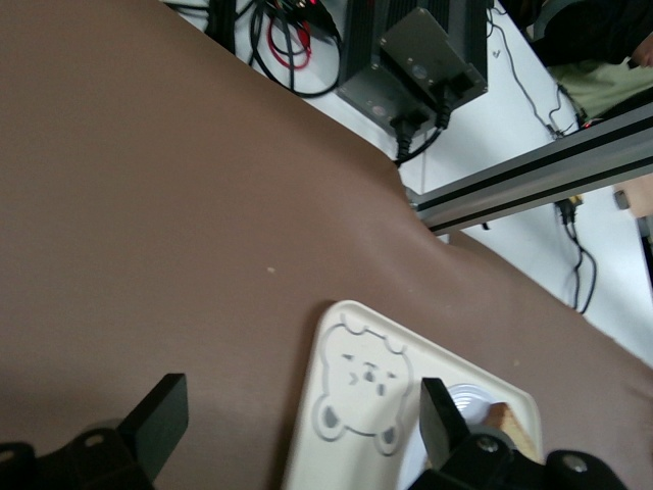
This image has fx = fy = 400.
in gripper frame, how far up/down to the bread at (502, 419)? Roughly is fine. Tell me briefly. Go 11 centimetres down.
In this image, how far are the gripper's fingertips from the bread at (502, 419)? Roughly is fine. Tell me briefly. That's about 29 centimetres.
